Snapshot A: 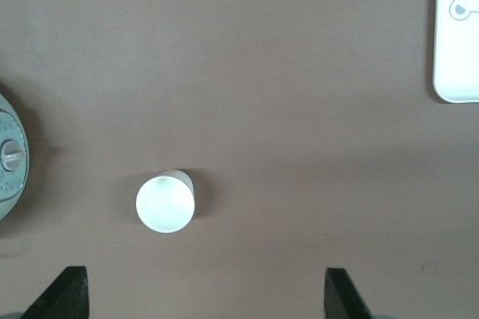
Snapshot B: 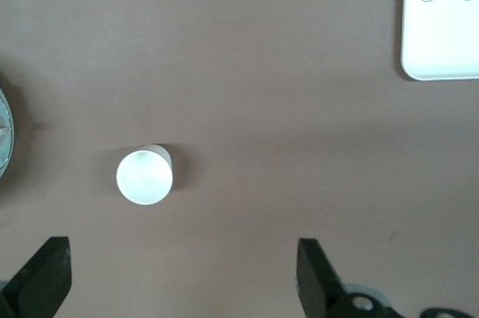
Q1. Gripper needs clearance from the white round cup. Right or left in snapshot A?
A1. right

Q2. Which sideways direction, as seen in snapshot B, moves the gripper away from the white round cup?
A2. right

